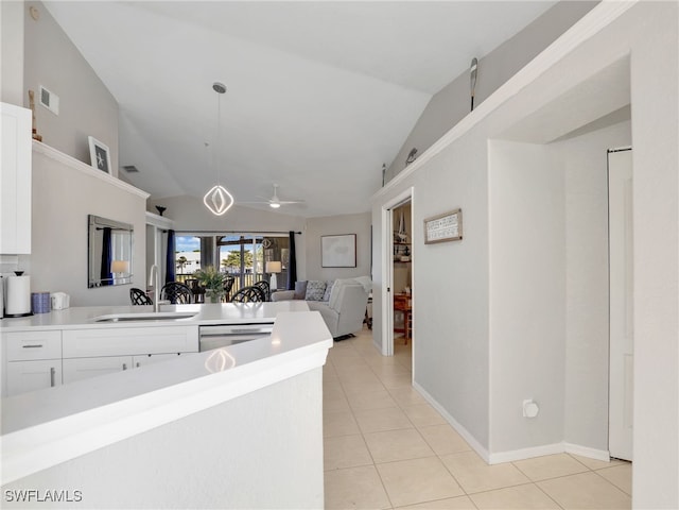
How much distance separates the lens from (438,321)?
2.88m

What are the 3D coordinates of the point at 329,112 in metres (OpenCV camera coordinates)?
(-0.12, -1.65, 3.84)

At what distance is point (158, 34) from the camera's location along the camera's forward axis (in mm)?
3197

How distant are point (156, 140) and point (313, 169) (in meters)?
2.54

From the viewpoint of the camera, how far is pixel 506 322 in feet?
6.98

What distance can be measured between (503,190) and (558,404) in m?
1.47

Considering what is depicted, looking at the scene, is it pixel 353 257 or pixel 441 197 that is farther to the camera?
pixel 353 257

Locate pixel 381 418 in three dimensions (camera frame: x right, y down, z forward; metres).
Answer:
(0.35, 1.35, 2.76)

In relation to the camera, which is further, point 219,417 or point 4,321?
point 4,321

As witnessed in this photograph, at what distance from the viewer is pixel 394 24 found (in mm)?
2303

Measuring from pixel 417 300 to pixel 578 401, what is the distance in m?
1.49

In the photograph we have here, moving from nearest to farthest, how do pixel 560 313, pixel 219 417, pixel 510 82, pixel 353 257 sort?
pixel 219 417, pixel 510 82, pixel 560 313, pixel 353 257

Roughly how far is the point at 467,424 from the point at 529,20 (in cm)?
266

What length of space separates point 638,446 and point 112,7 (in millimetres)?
4614

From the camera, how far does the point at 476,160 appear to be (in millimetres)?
2252

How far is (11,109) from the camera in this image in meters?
2.05

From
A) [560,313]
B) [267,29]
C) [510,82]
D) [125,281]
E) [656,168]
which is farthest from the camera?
[125,281]

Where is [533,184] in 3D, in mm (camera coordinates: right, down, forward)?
(1265, -461, 2178)

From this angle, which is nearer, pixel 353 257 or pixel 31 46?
pixel 31 46

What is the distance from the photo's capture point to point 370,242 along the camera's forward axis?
7.50 metres

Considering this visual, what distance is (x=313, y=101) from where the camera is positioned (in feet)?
12.1

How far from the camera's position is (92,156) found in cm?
352

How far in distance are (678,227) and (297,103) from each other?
11.6 ft
